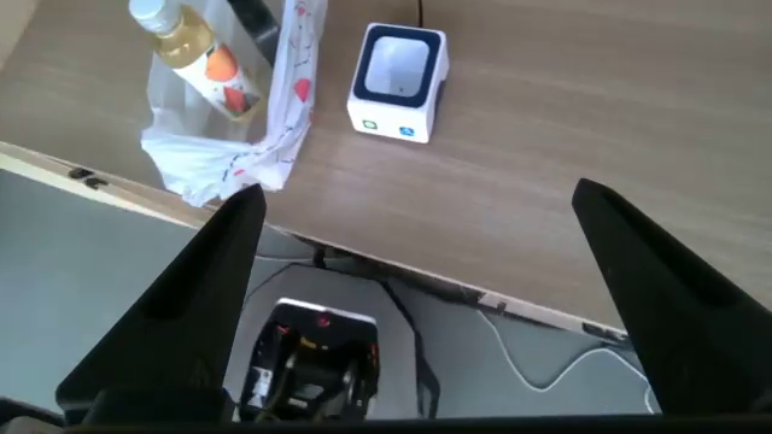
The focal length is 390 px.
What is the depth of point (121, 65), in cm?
56.3
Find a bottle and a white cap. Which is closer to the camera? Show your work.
Bottle: at (199, 58), depth ≈ 42.2 cm
White cap: at (159, 23), depth ≈ 38.2 cm
Depths: 38.2 < 42.2
Closer: white cap
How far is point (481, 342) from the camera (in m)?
1.05
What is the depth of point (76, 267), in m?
1.28
